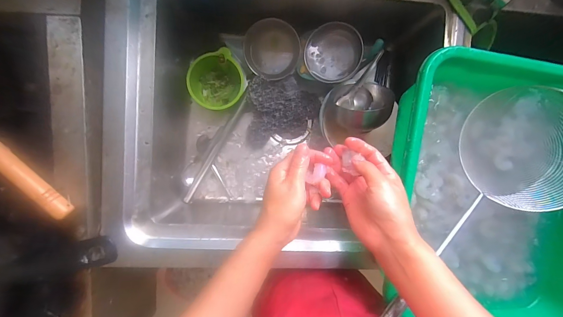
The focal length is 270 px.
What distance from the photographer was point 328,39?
1.908 feet

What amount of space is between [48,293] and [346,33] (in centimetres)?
71.3

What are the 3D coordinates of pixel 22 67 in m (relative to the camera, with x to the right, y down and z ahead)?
(-0.381, -0.134, 0.401)

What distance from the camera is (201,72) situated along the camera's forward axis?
616mm

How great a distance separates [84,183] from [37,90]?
0.159 m

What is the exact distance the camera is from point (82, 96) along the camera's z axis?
419mm

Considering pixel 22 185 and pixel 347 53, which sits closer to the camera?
pixel 22 185

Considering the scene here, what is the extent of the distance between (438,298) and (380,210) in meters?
0.099

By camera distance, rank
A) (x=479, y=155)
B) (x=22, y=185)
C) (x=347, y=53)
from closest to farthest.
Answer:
(x=22, y=185) < (x=479, y=155) < (x=347, y=53)

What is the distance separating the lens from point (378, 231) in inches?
11.82

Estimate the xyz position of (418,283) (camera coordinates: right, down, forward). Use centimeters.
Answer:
(14.0, 12.8, 27.8)

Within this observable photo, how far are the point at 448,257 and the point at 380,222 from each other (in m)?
0.232

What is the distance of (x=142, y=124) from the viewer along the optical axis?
0.450 m

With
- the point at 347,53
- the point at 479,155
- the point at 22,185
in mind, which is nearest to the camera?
the point at 22,185

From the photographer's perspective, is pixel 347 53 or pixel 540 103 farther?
pixel 347 53

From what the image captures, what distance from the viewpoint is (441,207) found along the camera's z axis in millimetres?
423

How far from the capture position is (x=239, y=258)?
30.0cm

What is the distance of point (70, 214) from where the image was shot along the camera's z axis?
40.8cm

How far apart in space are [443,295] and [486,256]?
24.1 centimetres

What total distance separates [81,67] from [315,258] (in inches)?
20.30

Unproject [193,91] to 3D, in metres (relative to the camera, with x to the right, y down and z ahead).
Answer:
(-0.188, -0.142, 0.581)

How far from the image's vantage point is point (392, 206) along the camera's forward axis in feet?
0.966

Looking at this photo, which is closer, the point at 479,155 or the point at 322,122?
the point at 479,155
